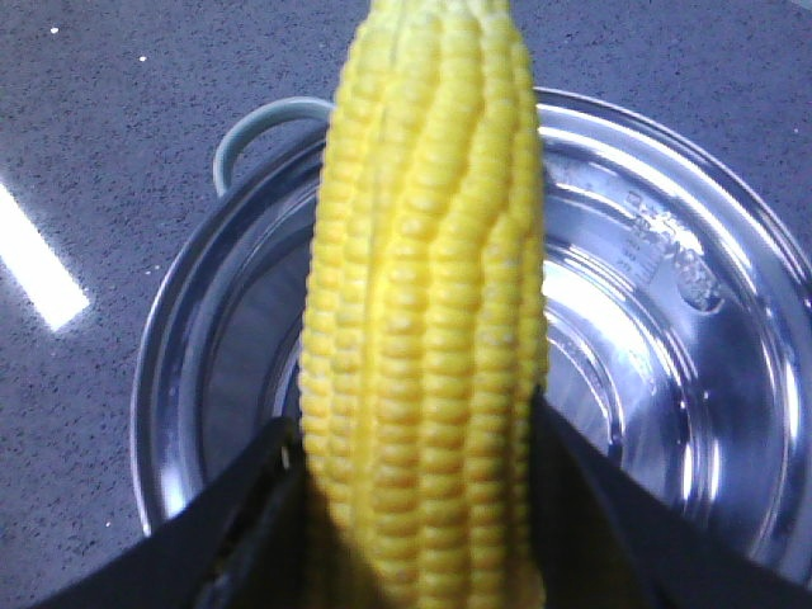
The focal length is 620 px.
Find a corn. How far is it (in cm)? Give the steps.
Location: (424, 358)
Edge pixels: (306, 304), (541, 304)
Span in the image = 541 − 306 = 235 px
True span ≈ 4.1 cm
Distance from the camera = focal length × true span ÷ span in the image = 620 × 4.1 ÷ 235 = 10.8 cm
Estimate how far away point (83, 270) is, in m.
0.400
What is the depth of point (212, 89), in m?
0.465
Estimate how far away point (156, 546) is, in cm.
7.3
